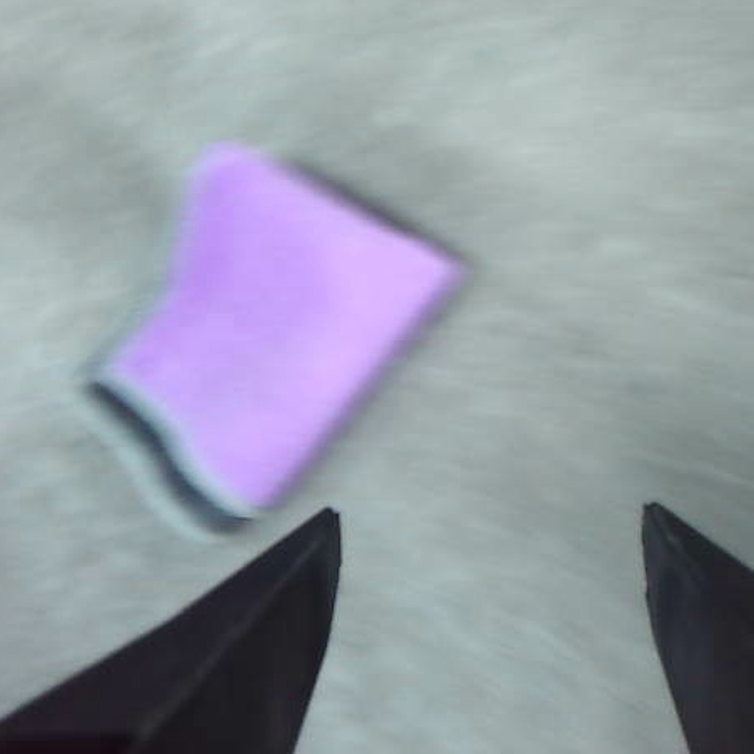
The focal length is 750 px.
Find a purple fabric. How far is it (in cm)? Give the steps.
Location: (294, 294)
Opposite edges: (187, 475), (340, 200)
Span in pixels = √((340 - 187)² + (475 - 200)²) = 315 px
Actual span ≈ 11.9 cm
Depth = focal length × actual span / span in pixels = 750 × 11.9 / 315 = 28.3 cm
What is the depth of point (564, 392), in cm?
26.3
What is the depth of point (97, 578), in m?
0.298
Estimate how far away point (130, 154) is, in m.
0.380
